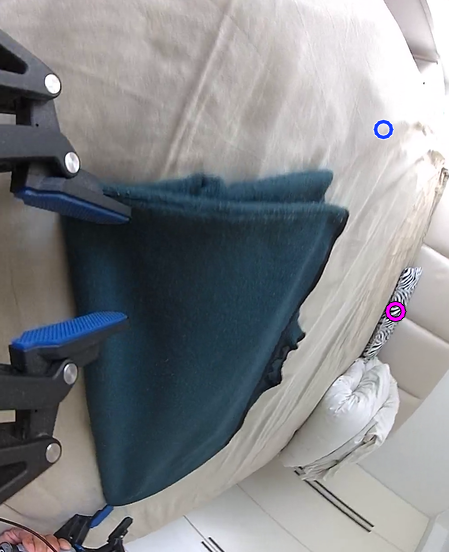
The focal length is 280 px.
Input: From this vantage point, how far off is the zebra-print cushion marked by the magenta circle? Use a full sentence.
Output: The camera sees the zebra-print cushion marked by the magenta circle at a depth of 127.4 cm.
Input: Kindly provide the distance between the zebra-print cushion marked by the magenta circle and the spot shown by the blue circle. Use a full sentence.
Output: The direct distance between the zebra-print cushion marked by the magenta circle and the spot shown by the blue circle works out to 127.5 cm.
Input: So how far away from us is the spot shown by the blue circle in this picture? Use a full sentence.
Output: The z-distance from the camera to the spot shown by the blue circle is 28.5 cm.
